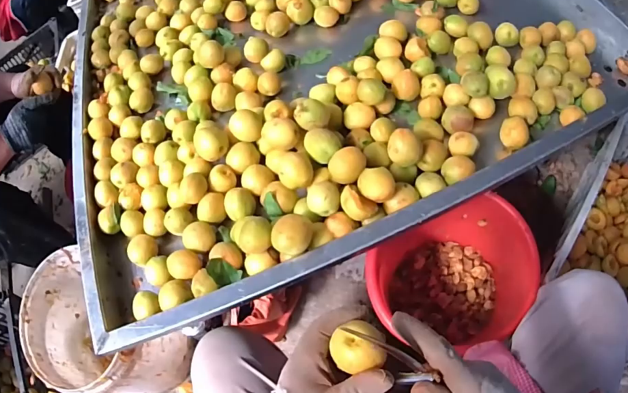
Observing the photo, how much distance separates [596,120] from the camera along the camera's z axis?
0.517 metres

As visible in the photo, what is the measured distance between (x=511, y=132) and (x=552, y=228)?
54.3 centimetres

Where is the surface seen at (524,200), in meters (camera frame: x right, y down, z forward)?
(0.519, 0.017, 0.949)

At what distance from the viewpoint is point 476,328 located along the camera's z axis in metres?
0.784

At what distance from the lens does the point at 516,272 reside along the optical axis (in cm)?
69.5

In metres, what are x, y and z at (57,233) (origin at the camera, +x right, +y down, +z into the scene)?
(-0.532, 0.085, 0.752)

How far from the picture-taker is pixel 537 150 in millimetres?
513

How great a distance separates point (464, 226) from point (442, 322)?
209 mm

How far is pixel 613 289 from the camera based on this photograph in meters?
0.419

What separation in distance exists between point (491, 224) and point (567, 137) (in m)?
0.271

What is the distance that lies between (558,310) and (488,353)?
13.0cm

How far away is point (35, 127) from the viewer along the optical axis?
0.710 meters

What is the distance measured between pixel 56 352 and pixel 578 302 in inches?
36.70

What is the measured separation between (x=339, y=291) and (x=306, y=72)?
1.620 ft

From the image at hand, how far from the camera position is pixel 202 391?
1.586 ft

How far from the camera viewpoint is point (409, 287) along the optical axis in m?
0.869

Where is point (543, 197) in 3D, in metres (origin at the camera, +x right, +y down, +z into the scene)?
(0.573, 0.010, 0.939)

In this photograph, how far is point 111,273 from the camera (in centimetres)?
57.7
